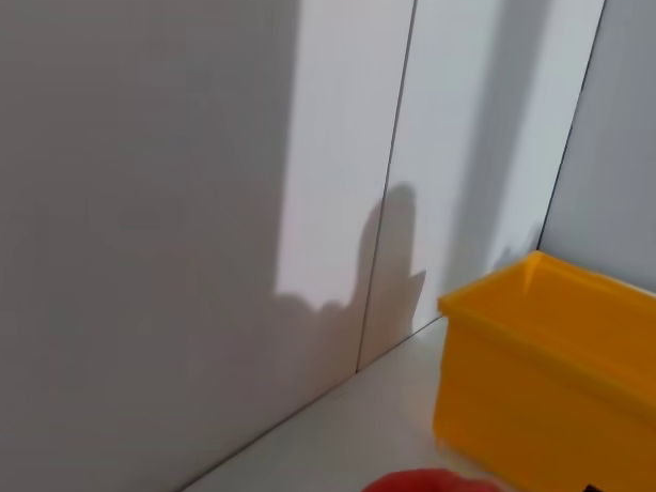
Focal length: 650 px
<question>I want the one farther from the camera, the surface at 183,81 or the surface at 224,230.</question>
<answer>The surface at 224,230.</answer>
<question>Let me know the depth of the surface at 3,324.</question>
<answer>Approximately 28 centimeters.</answer>
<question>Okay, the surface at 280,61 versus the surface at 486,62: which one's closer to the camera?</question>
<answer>The surface at 280,61.</answer>
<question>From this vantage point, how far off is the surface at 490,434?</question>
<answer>Approximately 45 centimeters.</answer>
